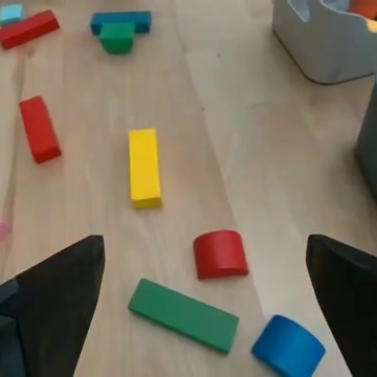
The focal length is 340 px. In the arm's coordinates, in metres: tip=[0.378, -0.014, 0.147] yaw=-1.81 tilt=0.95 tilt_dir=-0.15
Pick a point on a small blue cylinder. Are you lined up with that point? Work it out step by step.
Small blue cylinder: pixel (288, 344)
Where the gripper would land, going straight down: (212, 331)
Offset right in the image ≈ 0.047 m
Offset up in the image ≈ -0.009 m
Image right, in the arm's axes = (cos(yaw), sin(yaw)) = (cos(-1.81), sin(-1.81)) = (-0.237, -0.972)
Image up, in the arm's axes = (-sin(yaw), cos(yaw)) = (0.972, -0.237)
Move = offset right × image right + offset up × image up = 0.047 × (-0.237, -0.972) + (-0.009) × (0.972, -0.237) = (-0.020, -0.044) m
Goal = tip + move = (0.378, -0.014) + (-0.020, -0.044) = (0.358, -0.058) m
Length of the move = √((-0.020)² + (-0.044)²) = 0.048 m
Lined up (within 0.02 m)? 0.048 ≥ 0.02, so no
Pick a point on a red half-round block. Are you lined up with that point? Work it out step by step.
Red half-round block: pixel (221, 254)
Where the gripper would land, going straight down: (212, 331)
Offset right in the image ≈ 0.010 m
Offset up in the image ≈ 0.050 m
Image right, in the arm's axes = (cos(yaw), sin(yaw)) = (cos(-1.81), sin(-1.81)) = (-0.237, -0.972)
Image up, in the arm's axes = (-sin(yaw), cos(yaw)) = (0.972, -0.237)
Move = offset right × image right + offset up × image up = 0.010 × (-0.237, -0.972) + 0.050 × (0.972, -0.237) = (0.046, -0.022) m
Goal = tip + move = (0.378, -0.014) + (0.046, -0.022) = (0.424, -0.036) m
Length of the move = √(0.046² + (-0.022)²) = 0.051 m
Lined up (within 0.02 m)? 0.051 ≥ 0.02, so no
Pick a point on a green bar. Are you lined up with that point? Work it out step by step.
Green bar: pixel (182, 313)
Where the gripper would land, going straight down: (212, 331)
Offset right in the image ≈ -0.019 m
Offset up in the image ≈ 0.012 m
Image right, in the arm's axes = (cos(yaw), sin(yaw)) = (cos(-1.81), sin(-1.81)) = (-0.237, -0.972)
Image up, in the arm's axes = (-sin(yaw), cos(yaw)) = (0.972, -0.237)
Move = offset right × image right + offset up × image up = -0.019 × (-0.237, -0.972) + 0.012 × (0.972, -0.237) = (0.016, 0.016) m
Goal = tip + move = (0.378, -0.014) + (0.016, 0.016) = (0.394, 0.002) m
Length of the move = √(0.016² + 0.016²) = 0.023 m
Lined up (within 0.02 m)? 0.023 ≥ 0.02, so no
